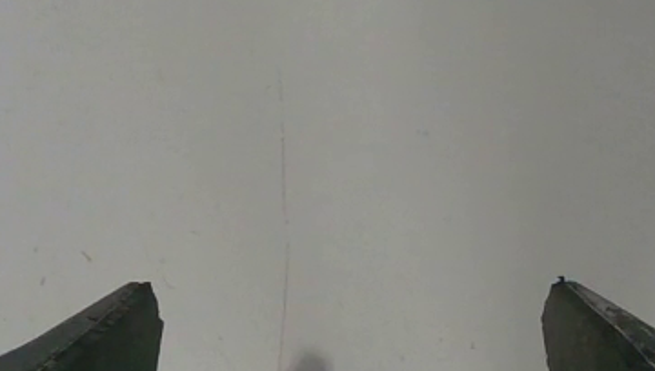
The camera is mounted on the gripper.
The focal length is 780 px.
Input: Give me the range from the camera to the spot at (328, 226). [centimetres] Use a full sentence.
Output: Looking through the camera, the spot at (328, 226) is about 34.6 centimetres away.
Input: Give me the range from the camera to the spot at (22, 55). [centimetres] Use a full sentence.
Output: Looking through the camera, the spot at (22, 55) is about 41.2 centimetres away.
Input: Give me the range from the camera to the spot at (477, 142). [centimetres] Use a full sentence.
Output: Looking through the camera, the spot at (477, 142) is about 30.9 centimetres away.
Input: Give me the range from the camera to the spot at (288, 71). [centimetres] Use a full sentence.
Output: Looking through the camera, the spot at (288, 71) is about 34.3 centimetres away.
